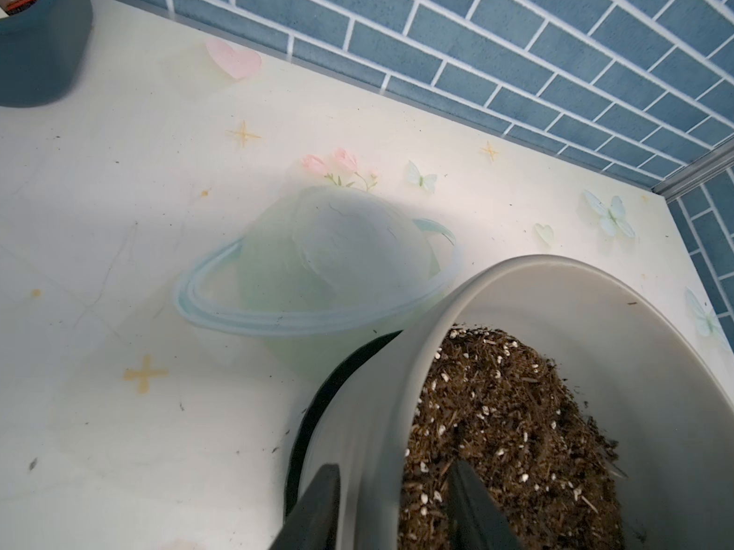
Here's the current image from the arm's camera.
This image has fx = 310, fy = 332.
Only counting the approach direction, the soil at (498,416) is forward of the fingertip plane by 7 centimeters.
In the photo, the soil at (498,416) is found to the right of the gripper.
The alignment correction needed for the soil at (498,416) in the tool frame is 6 centimeters right and 5 centimeters down.
